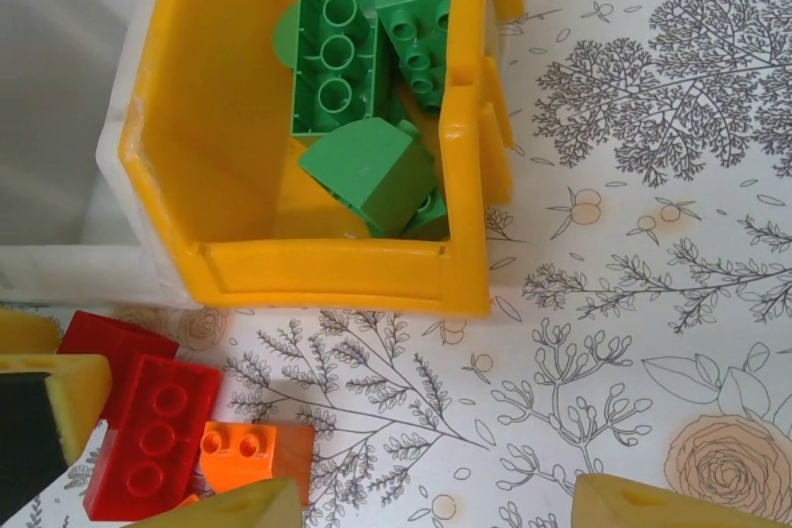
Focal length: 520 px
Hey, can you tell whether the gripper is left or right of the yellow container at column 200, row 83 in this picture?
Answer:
right
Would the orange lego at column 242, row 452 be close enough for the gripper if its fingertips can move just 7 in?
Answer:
yes
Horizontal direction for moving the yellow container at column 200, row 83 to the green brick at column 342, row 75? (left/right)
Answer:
right
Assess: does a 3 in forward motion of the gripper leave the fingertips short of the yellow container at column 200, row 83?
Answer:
yes
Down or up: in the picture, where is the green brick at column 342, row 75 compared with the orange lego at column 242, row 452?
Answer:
up
